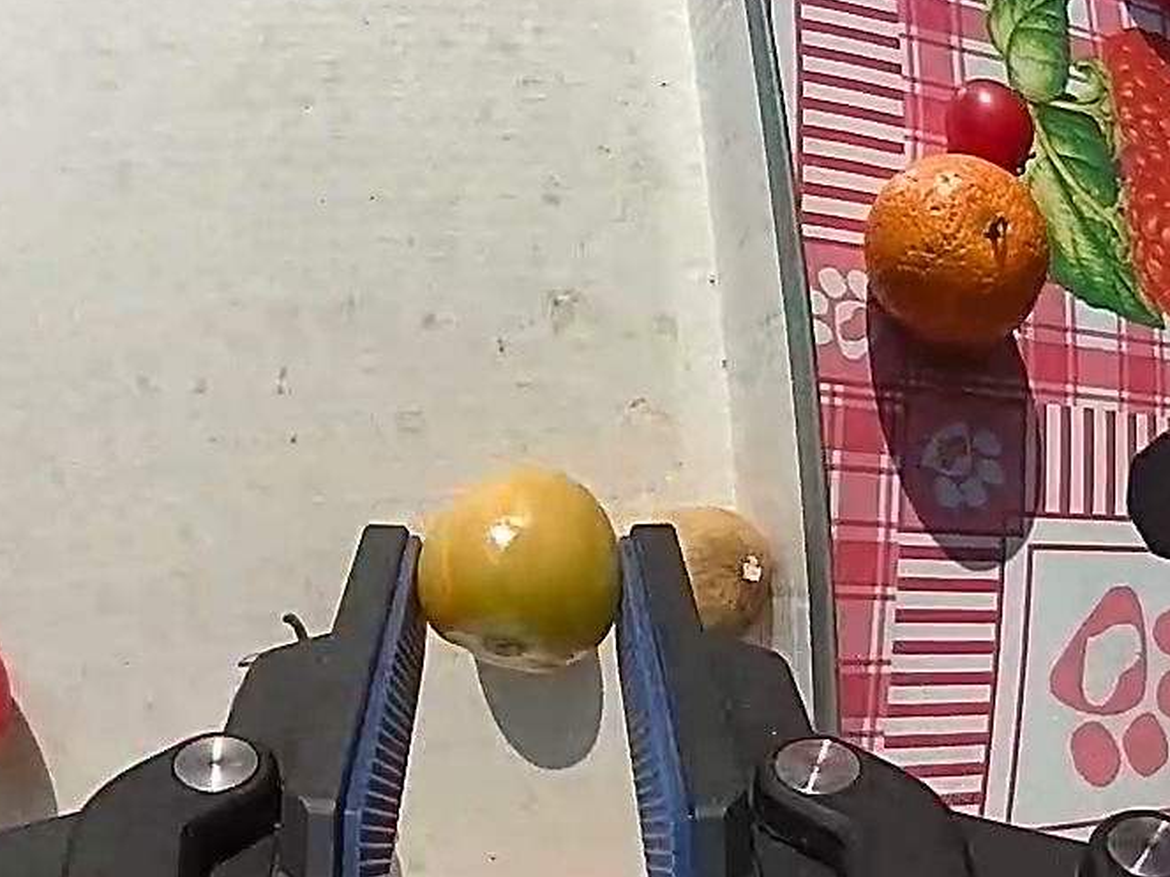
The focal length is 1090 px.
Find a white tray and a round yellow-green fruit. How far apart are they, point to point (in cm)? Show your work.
White tray: pixel (133, 175), depth ≈ 18.9 cm
Round yellow-green fruit: pixel (514, 581), depth ≈ 10.9 cm
Difference across the image ≈ 8.6 cm
Depth difference = 18.9 - 10.9 = 8.0 cm
Distance = sqrt(difference across the image^2 + depth difference^2) = sqrt(8.6^2 + 8.0^2) = 11.7 cm
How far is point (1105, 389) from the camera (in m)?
0.214
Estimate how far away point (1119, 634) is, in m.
0.201
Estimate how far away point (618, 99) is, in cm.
20.8
